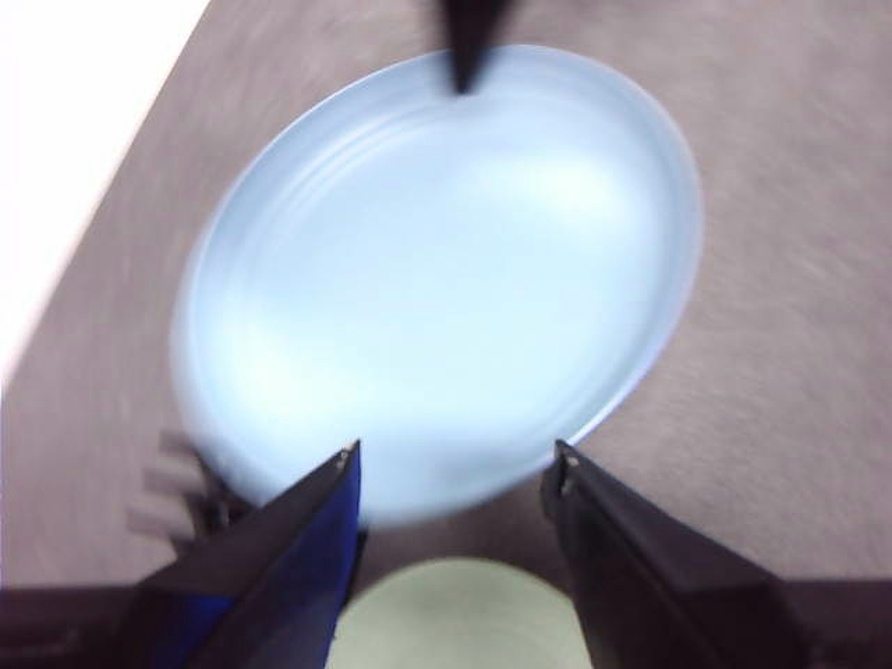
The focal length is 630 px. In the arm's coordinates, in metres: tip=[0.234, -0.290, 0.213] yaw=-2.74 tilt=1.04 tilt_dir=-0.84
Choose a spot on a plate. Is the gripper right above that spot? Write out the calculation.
Plate: at (438, 278)
Spot straight below the gripper: (693, 637)
Error right in the picture: about -0.049 m
Error up in the picture: about 0.121 m
Picture right, in the arm's axes = (cos(yaw), sin(yaw)) = (cos(-2.74), sin(-2.74)) = (-0.920, -0.391)
Picture up, in the arm's axes = (-sin(yaw), cos(yaw)) = (0.391, -0.920)
Move = error right * picture right + error up * picture up = -0.049 * (-0.920, -0.391) + 0.121 * (0.391, -0.920) = (0.092, -0.092) m
Goal = tip + move = (0.234, -0.290) + (0.092, -0.092) = (0.326, -0.382) m
Distance to move = sqrt(0.092^2 + (-0.092)^2) = 0.130 m
Lined up (within 0.02 m)? 0.130 >= 0.02, so no
